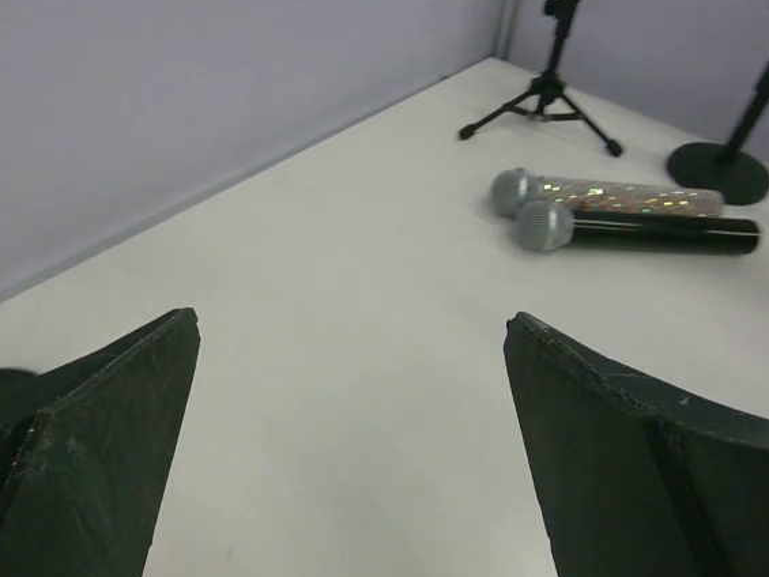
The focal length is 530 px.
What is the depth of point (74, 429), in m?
0.085
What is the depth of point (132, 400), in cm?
10.7
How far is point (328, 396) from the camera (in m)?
0.414
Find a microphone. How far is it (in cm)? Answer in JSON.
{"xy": [517, 188], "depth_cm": 53.8}
